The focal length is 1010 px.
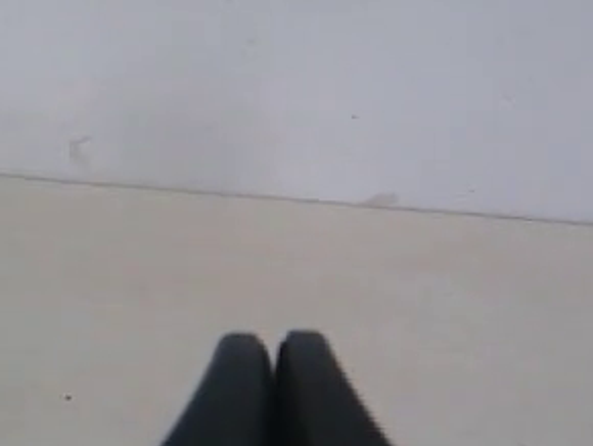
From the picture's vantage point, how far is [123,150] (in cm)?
68.9

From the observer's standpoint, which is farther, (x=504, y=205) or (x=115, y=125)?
(x=115, y=125)

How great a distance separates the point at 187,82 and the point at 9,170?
0.599ft

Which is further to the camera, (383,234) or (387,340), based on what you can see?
(383,234)

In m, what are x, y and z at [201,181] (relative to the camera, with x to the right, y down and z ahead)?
(-0.065, -0.029, 0.683)

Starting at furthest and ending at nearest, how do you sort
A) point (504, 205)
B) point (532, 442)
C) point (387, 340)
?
point (504, 205) > point (387, 340) > point (532, 442)

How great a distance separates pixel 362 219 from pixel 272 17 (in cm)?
14.2

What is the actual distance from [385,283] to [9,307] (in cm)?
22.9

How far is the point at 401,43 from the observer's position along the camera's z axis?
0.570 metres

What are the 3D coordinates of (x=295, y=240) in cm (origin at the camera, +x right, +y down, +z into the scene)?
(-0.1, 1.1, 63.3)

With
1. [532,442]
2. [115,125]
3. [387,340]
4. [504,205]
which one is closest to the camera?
[532,442]

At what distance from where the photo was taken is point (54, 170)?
28.48 inches

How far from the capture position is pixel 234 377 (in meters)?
0.102

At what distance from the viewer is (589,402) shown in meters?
0.499

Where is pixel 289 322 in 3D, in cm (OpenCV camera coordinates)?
(-0.4, 5.5, 57.3)

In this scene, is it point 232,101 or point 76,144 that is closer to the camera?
point 232,101

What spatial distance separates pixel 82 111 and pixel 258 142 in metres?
0.128

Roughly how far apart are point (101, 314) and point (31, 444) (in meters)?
0.097

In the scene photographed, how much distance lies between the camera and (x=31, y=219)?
0.690 meters

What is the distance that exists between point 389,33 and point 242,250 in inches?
6.49

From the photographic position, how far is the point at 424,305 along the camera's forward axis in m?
0.569

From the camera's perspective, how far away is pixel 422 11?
0.553m

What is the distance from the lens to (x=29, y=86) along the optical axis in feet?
2.239
